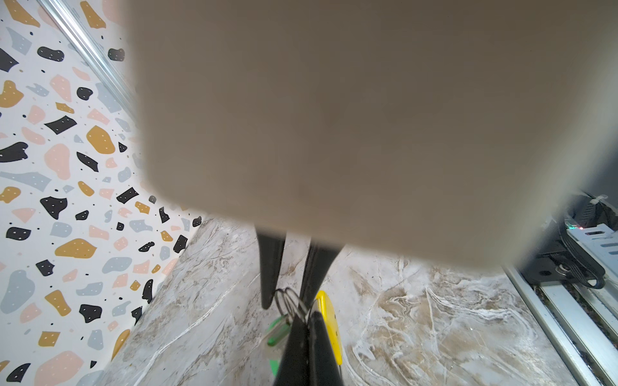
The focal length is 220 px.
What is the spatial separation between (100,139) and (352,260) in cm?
66.8

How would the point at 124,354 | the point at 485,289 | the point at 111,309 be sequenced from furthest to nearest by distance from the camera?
the point at 111,309 → the point at 124,354 → the point at 485,289

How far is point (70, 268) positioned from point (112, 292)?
0.096 metres

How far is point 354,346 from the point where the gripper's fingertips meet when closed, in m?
0.249

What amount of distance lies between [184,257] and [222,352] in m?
0.345

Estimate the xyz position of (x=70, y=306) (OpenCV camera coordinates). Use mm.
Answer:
(-470, 192, 430)

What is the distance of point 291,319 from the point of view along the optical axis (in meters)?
0.097

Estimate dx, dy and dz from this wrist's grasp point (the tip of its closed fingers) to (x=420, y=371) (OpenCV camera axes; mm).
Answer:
(137, 131, 156)

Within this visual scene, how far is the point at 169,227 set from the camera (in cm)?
66.0

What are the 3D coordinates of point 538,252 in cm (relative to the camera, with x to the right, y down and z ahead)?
(30.8, 6.0, 28.3)

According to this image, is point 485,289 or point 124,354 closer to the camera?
point 485,289

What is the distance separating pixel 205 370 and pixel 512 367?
411 mm

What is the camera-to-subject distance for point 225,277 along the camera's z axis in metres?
0.496

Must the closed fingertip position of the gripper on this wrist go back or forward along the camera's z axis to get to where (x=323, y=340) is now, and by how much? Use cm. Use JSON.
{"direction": "back", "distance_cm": 1.9}

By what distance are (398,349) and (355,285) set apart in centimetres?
10.2

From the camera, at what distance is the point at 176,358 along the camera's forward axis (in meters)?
0.387

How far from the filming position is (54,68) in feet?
1.609

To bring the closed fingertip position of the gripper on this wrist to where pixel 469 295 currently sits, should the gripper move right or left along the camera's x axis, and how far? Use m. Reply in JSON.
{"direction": "right", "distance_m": 0.221}

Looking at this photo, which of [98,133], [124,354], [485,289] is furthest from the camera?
[98,133]

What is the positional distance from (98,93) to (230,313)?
2.055 feet

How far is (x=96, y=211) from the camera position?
50.3cm

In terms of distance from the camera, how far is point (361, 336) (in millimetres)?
300

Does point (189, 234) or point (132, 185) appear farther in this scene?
point (189, 234)

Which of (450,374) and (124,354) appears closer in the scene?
(450,374)

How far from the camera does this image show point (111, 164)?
0.553m

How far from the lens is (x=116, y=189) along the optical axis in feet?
1.806

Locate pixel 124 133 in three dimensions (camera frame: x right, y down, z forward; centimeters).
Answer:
(-50.0, -18.3, 59.8)
